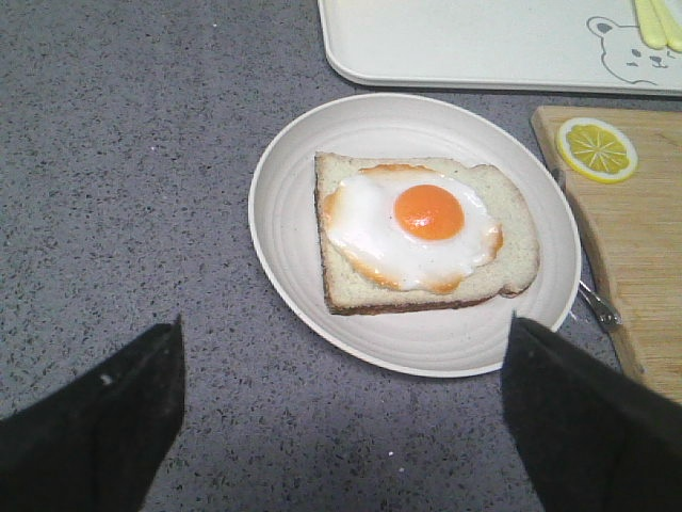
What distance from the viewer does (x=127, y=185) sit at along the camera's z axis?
1.049 ft

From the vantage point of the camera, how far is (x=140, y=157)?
0.333m

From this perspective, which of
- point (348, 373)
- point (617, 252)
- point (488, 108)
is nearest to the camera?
point (348, 373)

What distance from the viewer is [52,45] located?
1.235ft

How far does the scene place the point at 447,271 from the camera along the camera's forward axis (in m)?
0.296

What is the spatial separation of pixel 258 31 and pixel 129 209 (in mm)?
192

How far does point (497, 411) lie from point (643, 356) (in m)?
0.090

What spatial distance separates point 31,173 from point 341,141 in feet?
0.630

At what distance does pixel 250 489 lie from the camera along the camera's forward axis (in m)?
0.239

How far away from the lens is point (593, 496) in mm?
78

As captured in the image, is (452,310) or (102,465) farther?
(452,310)

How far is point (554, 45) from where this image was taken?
0.472 meters

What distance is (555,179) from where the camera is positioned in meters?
0.368

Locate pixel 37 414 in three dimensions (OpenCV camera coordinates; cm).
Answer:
(-4.0, 2.4, 7.0)

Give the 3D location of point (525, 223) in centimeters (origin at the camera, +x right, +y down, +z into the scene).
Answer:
(11.5, -0.5, 32.7)

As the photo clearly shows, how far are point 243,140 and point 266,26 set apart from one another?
12.5 cm

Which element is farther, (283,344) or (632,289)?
(632,289)

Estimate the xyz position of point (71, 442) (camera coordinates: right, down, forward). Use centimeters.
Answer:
(-3.5, 2.7, 6.9)

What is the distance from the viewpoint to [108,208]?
30.9 centimetres

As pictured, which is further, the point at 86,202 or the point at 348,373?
the point at 86,202

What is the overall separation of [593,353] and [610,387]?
25.5 cm

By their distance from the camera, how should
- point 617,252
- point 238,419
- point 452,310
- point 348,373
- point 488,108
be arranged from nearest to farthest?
point 238,419 → point 348,373 → point 452,310 → point 617,252 → point 488,108
